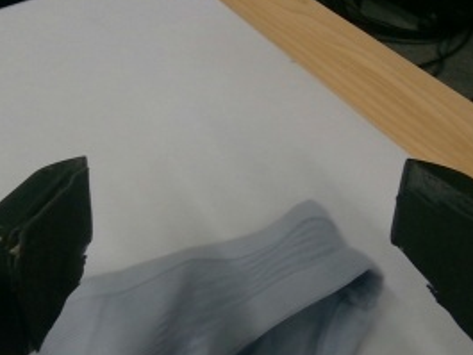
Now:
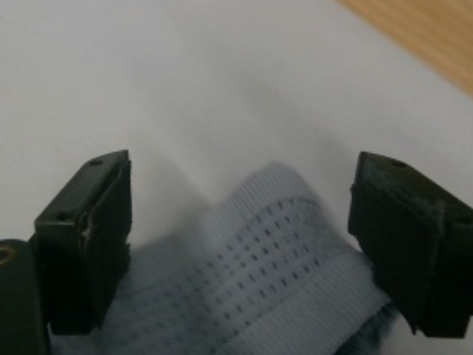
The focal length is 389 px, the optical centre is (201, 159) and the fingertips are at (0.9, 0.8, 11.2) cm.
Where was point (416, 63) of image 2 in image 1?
[404, 154]
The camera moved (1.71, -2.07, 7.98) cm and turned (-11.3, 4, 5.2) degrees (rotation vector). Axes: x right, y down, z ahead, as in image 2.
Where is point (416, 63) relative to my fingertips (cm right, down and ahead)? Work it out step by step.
Match in image 1: (404, 154)
Lens distortion: small
With the camera's turn undone = (404, 154) rotated by (11.3, -4, -5.2) degrees = (371, 60)
Disparity in x = 371 - 416 = -45 px
Pixels from centre = 371 - 201 = 170 px
Depth = (focal length * move right - pixels from centre * move ahead) / disparity = (389 * 1.71 - 170 * 7.98) / (-45) = (665.19 - 1356.6) / (-45) = -691.41 / (-45) = 15.4 cm
Right of the camera = (x - centre x) * depth / focal length = (416 - 201) * 15.4 / 389 = 8.5 cm
Down from the camera = (y - centre y) * depth / focal length = (63 - 159) * 15.4 / 389 = -3.8 cm
Offset = (right, down, depth) - fingertips = (8.5, -3.8, 15.4) - (0.9, 0.8, 11.2) = (7.6, -4.6, 4.2) cm
Between the fingers? no
